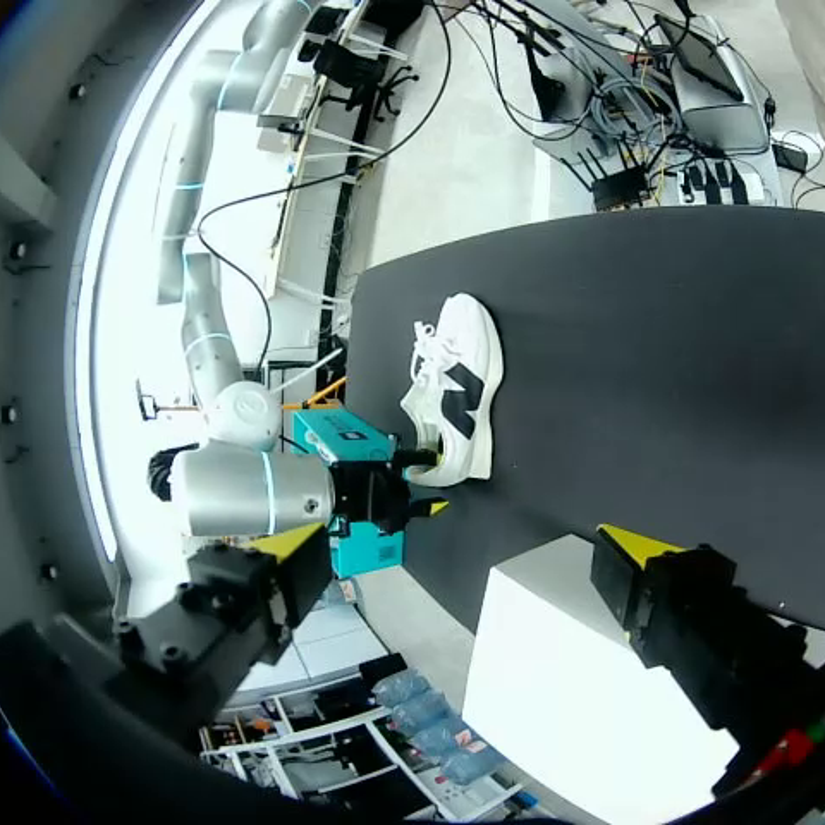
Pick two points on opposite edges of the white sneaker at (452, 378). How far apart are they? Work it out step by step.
Actual size ≈ 28.1 cm
Opposite edges: (439, 487), (463, 294)
Size in pixels = √((463 - 439)² + (487 - 294)²) = 194 px
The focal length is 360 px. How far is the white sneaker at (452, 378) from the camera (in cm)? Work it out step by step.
Distance from the camera = focal length · actual size / size in pixels = 360 · 28.1 / 194 = 52.1 cm
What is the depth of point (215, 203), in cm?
245.6
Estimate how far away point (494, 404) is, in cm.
53.7
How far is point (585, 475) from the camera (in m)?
0.413
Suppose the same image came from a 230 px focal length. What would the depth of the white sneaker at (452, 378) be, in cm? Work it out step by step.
Distance from the camera = focal length · actual size / size in pixels = 230 · 28.1 / 194 = 33.3 cm
